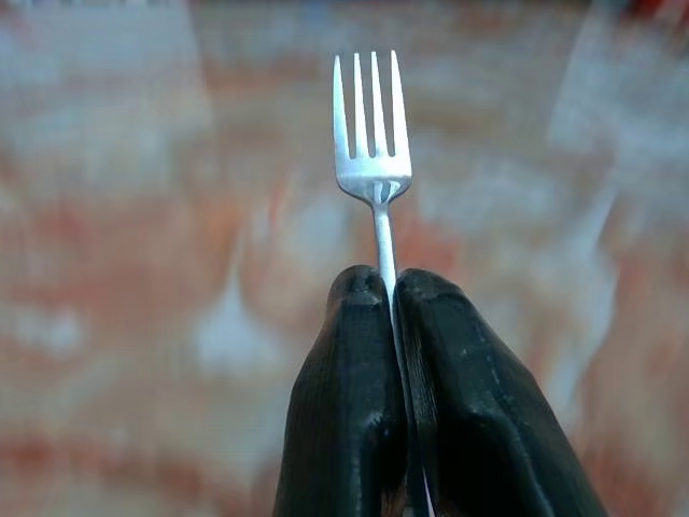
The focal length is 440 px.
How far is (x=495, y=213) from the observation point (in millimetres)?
238

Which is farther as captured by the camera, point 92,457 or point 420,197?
point 420,197

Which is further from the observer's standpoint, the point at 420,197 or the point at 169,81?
the point at 169,81

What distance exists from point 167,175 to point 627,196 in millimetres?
274

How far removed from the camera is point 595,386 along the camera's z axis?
0.156 metres

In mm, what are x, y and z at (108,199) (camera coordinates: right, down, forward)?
(-136, -32, 249)

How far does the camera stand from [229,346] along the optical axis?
16.8 centimetres

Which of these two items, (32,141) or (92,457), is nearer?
(92,457)

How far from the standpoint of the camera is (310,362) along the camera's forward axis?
71 mm

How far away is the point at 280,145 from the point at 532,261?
0.179m

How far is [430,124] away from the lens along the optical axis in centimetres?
32.8

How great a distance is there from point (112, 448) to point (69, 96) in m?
0.354

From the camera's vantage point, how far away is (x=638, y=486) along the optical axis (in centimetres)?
13.1

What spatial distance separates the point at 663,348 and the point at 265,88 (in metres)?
0.341

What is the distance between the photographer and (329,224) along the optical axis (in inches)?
8.97

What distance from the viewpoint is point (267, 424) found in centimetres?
14.4

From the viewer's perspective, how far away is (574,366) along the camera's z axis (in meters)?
0.163

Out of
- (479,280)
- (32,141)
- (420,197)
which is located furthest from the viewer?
(32,141)

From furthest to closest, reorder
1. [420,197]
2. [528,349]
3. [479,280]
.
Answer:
[420,197] → [479,280] → [528,349]

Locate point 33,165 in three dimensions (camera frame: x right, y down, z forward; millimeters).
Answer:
(-202, -59, 283)

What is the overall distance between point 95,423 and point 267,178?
0.162 m

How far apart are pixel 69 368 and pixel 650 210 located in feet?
0.956

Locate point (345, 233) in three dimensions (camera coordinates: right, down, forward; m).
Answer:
(0.000, -0.012, 0.222)
